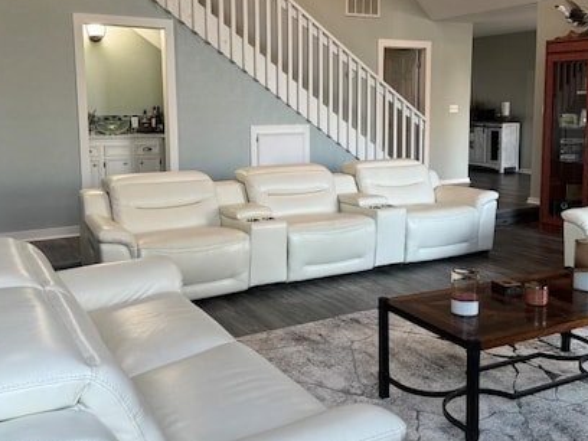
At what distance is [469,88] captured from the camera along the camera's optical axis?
8999mm

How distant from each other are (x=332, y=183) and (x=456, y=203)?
1151 millimetres

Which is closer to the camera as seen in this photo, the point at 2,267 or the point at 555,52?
the point at 2,267

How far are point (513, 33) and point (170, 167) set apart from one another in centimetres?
719

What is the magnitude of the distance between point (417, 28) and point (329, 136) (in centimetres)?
246

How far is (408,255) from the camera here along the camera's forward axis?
206 inches

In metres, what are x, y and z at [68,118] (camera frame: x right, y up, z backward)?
(-2.09, 0.95, -5.78)

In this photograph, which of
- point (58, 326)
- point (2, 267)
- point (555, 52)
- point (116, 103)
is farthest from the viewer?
point (116, 103)

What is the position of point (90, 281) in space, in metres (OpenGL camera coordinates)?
(-0.94, -0.28, -2.93)

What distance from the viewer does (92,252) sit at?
444 cm

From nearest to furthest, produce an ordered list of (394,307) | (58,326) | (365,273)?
(58,326)
(394,307)
(365,273)

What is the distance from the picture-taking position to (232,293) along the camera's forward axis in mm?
4588

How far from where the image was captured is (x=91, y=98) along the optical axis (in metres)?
7.56

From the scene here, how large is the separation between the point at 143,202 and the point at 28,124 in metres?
1.73

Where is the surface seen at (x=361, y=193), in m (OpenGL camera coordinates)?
(0.59, 0.24, -5.50)

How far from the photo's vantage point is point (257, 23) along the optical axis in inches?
246

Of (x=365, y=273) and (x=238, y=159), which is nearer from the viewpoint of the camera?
(x=365, y=273)

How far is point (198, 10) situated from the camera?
6.13 meters

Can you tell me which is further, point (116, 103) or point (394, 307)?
point (116, 103)

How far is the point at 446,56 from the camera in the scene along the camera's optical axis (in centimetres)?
867

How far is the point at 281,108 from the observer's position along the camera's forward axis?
6.78m

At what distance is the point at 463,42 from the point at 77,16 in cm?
546

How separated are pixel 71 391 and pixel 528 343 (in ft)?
9.59
